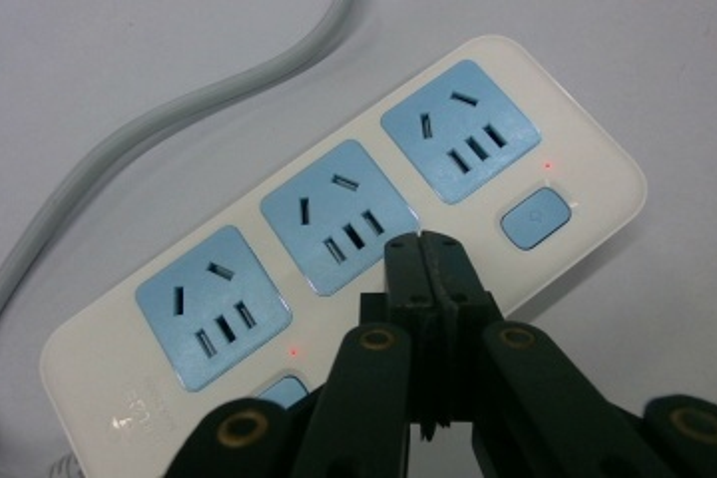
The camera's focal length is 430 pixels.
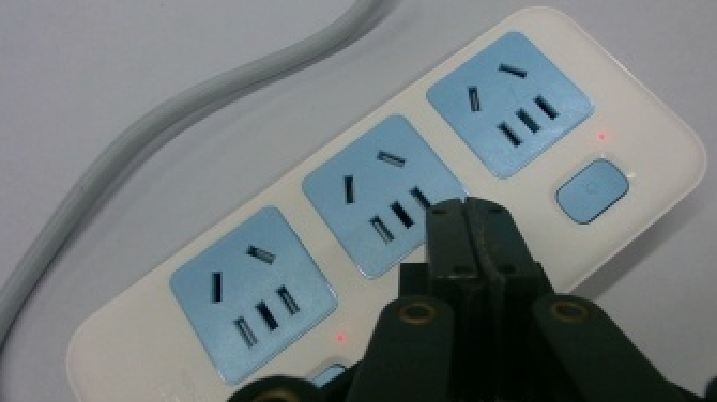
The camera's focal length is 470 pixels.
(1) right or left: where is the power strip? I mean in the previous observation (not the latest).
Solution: right
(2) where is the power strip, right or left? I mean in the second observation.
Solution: right
